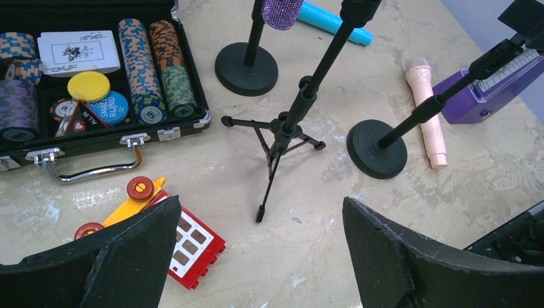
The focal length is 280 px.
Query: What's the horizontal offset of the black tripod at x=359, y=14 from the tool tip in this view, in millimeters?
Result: 66 millimeters to the right
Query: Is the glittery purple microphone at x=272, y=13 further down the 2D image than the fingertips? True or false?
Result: false
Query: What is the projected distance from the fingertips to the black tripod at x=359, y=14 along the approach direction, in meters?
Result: 0.118 meters
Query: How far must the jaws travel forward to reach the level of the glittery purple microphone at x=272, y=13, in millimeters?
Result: 213 millimeters
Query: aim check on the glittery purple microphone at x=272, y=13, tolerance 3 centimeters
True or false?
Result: true
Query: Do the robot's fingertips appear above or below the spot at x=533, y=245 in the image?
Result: above
